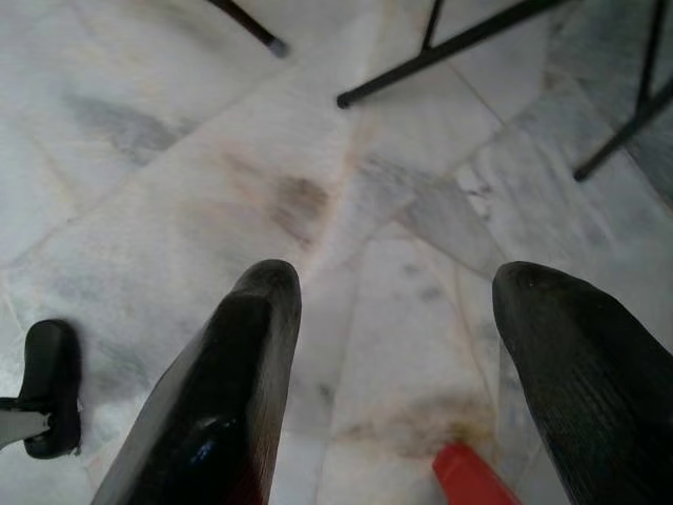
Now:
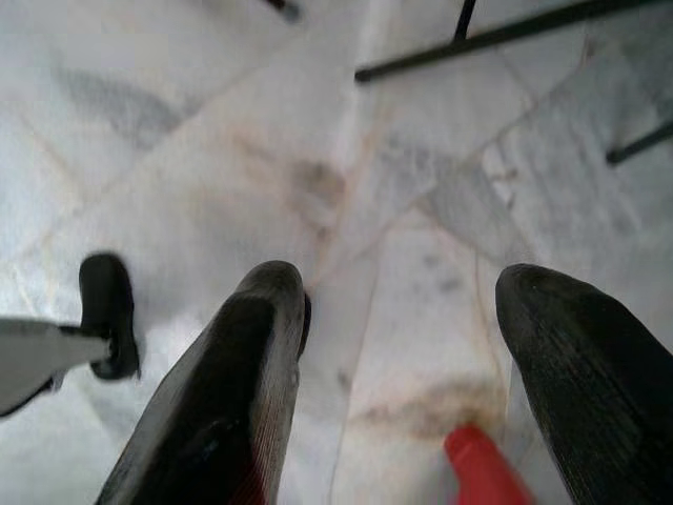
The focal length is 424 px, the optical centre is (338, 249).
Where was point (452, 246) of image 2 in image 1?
[432, 257]
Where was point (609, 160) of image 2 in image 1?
[576, 177]
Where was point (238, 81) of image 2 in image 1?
[230, 105]
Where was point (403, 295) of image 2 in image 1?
[385, 304]
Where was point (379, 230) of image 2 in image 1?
[360, 241]
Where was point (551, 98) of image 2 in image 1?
[518, 122]
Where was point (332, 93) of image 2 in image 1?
[316, 116]
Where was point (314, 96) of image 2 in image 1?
[300, 119]
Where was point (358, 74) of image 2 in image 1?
[339, 99]
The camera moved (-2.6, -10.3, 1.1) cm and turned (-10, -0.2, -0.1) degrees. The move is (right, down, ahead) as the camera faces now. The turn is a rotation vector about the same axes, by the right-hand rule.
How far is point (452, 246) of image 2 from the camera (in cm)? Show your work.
Match in image 1: (432, 257)
Lens distortion: small
With the camera's turn undone = (432, 257) rotated by (10, 0.2, 0.1) degrees = (435, 183)
Disparity in y = 183 − 246 = -63 px
Pixels from centre = 183 − 249 = -66 px
Depth = (focal length × move down − pixels from centre × move ahead) ÷ disparity = (424 × (-10.3) − (-66) × 1.1) ÷ (-63) = (-4367.2 − (-72.6)) ÷ (-63) = -4294.6 ÷ (-63) = 68.2 cm
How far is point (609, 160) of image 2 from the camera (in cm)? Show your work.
Match in image 1: (576, 177)
Lens distortion: small
With the camera's turn undone = (576, 177) rotated by (10, 0.2, 0.1) degrees = (589, 98)
Disparity in y = 98 − 160 = -62 px
Pixels from centre = 98 − 249 = -151 px
Depth = (focal length × move down − pixels from centre × move ahead) ÷ disparity = (424 × (-10.3) − (-151) × 1.1) ÷ (-62) = (-4367.2 − (-166.1)) ÷ (-62) = -4201.1 ÷ (-62) = 67.8 cm
